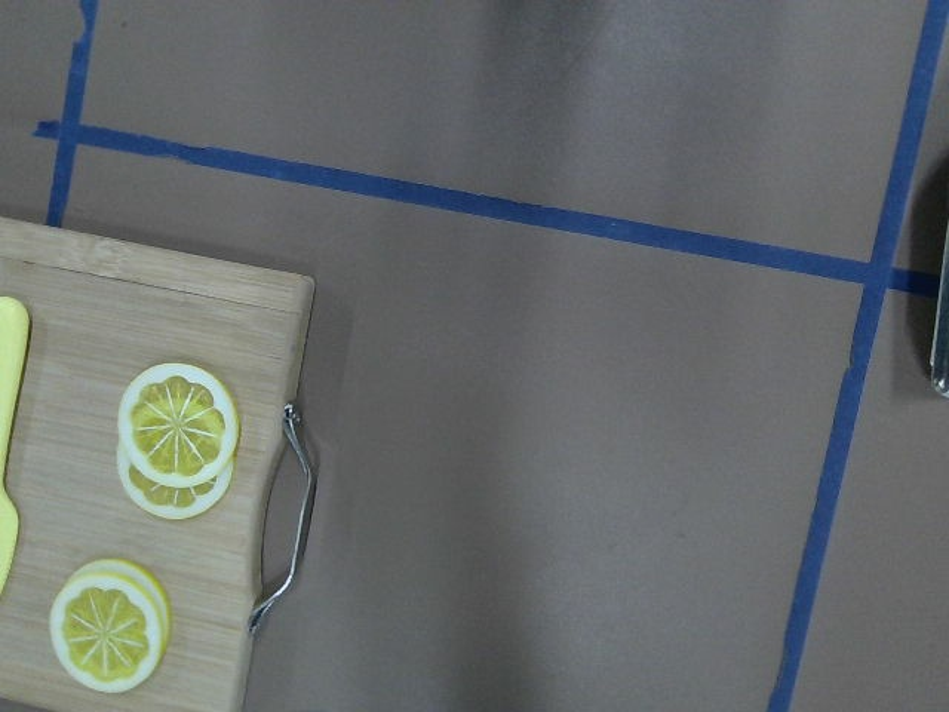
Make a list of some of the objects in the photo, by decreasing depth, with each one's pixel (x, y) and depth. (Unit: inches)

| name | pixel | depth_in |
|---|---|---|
| lemon slice | [135, 573] | 13.2 |
| lemon slice | [107, 635] | 13.2 |
| wooden cutting board | [101, 310] | 13.2 |
| lemon slice | [163, 502] | 13.1 |
| yellow knife | [14, 316] | 13.1 |
| lemon slice | [178, 423] | 12.9 |

